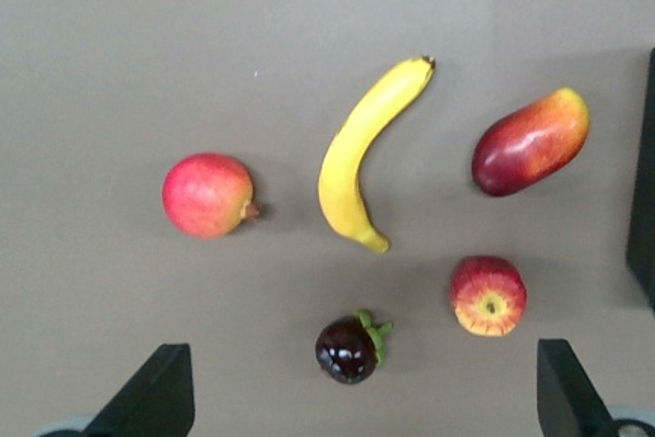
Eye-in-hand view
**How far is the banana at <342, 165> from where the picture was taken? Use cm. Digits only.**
53.0

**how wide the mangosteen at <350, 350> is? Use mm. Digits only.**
61

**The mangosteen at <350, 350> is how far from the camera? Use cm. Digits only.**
53.6

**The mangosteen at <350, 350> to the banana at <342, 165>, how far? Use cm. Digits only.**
17.0

